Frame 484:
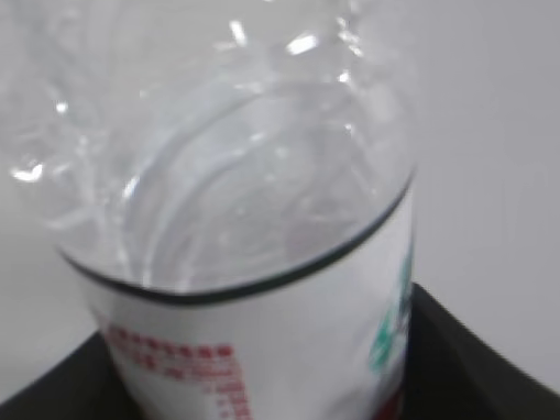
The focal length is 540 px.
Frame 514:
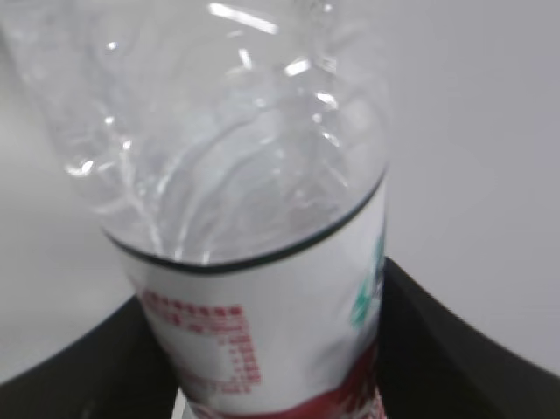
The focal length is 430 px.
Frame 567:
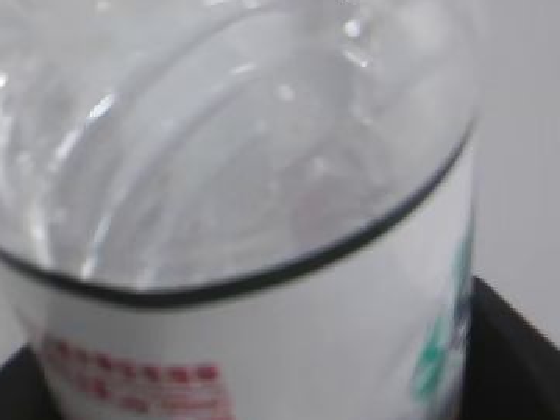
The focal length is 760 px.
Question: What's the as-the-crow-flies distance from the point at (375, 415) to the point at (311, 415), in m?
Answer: 0.008 metres.

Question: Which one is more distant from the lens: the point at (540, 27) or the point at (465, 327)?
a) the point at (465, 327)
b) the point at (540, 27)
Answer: b

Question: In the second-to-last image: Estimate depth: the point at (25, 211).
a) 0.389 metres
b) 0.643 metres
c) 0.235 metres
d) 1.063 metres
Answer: c

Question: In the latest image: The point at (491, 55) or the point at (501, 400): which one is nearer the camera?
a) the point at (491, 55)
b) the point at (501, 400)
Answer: b

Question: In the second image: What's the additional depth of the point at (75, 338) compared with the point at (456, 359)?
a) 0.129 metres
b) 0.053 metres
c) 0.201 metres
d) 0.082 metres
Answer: c

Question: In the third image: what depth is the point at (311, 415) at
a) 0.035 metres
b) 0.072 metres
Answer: b

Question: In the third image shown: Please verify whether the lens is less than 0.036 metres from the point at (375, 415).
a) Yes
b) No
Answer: b

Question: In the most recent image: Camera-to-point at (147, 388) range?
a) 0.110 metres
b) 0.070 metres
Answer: b

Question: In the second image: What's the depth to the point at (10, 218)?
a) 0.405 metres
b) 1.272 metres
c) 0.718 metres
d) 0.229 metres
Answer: d

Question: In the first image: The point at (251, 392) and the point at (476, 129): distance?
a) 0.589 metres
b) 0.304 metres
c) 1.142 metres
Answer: b

